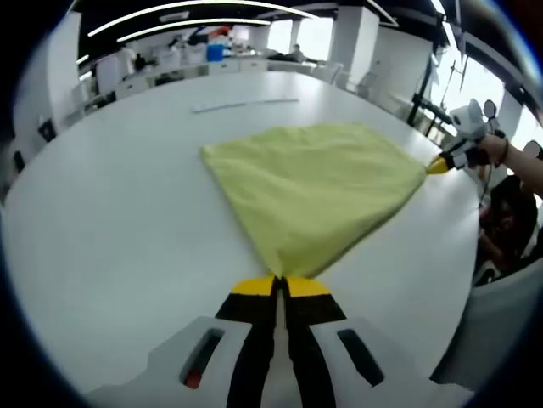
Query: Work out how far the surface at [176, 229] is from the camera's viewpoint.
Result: 5.6 in
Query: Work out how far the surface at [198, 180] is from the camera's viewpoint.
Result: 7.4 in
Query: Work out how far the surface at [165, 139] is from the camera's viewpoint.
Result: 9.7 in
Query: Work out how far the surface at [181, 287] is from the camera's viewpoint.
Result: 4.3 in
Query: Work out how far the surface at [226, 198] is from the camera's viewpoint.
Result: 6.9 in
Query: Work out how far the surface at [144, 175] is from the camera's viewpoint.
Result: 7.3 in
